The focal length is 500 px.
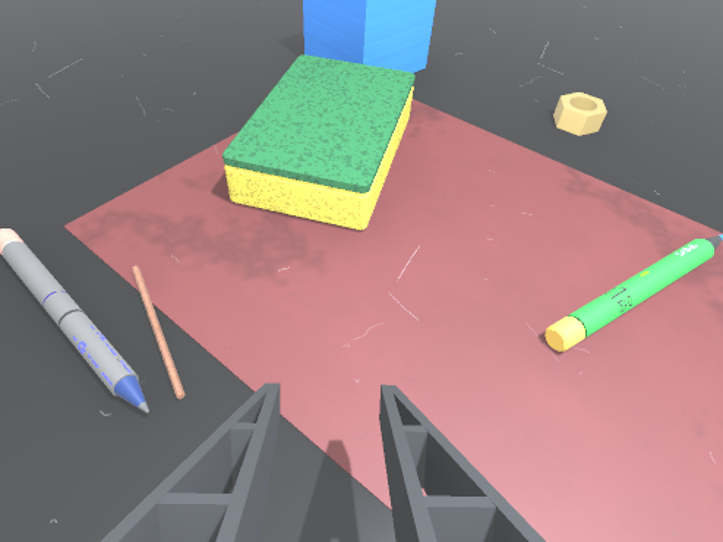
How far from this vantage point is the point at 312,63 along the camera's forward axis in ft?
0.990

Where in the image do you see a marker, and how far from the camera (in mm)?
(630, 293), 215 mm

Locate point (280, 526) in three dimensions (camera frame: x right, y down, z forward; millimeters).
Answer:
(-26, 81, 155)

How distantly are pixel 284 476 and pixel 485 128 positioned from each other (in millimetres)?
244

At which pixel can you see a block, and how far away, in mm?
(369,9), 301 mm

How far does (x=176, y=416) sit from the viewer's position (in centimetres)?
17.8

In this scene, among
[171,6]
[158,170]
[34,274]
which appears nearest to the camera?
[34,274]

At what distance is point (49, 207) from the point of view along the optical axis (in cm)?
25.0

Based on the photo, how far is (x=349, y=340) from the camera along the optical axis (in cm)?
20.4

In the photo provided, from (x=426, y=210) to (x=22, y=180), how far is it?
0.216 meters

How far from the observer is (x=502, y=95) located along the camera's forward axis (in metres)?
0.348

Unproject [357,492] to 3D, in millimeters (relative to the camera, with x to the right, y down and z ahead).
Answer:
(-1, 74, 164)

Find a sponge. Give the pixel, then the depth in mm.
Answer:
(321, 141), 247 mm

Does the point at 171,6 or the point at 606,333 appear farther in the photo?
the point at 171,6

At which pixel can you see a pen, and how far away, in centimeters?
(70, 320), 19.1 centimeters

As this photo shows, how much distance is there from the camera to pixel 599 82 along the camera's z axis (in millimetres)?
367

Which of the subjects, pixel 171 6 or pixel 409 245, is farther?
pixel 171 6

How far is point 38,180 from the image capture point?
263 millimetres

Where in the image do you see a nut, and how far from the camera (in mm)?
(580,119), 312 mm

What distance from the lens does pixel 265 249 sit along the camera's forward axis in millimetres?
237

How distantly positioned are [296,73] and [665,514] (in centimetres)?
27.0

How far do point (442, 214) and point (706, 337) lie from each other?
0.415 feet
